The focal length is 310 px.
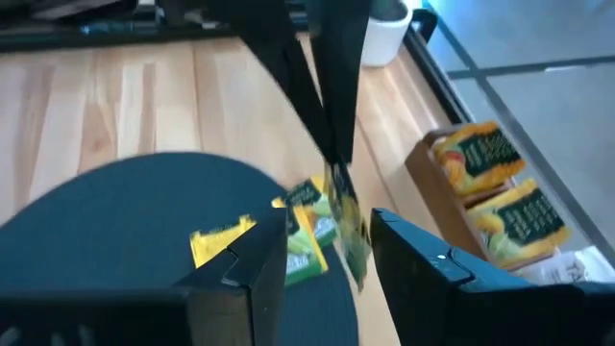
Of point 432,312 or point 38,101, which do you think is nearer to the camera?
point 432,312

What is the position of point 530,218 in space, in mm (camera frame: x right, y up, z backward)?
(225, -46, -308)

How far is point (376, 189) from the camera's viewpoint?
1.261ft

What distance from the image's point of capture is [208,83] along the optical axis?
44.6cm

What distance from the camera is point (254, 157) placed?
390mm

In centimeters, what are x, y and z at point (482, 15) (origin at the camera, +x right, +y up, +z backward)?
(123.4, 108.2, -214.4)

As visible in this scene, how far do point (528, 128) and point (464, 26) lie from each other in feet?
2.82

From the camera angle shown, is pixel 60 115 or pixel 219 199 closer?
pixel 219 199

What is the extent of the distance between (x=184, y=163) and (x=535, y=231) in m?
0.38

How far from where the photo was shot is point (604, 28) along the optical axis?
2205mm

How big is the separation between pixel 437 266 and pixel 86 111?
0.47m

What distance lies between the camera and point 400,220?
0.09 m

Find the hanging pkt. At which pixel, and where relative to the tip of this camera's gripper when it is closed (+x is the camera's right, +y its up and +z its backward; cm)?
(347, 224), offset (0.7, -0.3, -1.8)

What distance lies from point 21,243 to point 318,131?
354mm

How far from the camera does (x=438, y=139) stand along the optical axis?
362 mm

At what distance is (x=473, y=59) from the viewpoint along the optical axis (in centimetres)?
188.6

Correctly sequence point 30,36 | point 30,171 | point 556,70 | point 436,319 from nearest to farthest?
point 436,319
point 30,171
point 30,36
point 556,70

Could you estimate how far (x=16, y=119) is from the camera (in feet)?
1.25
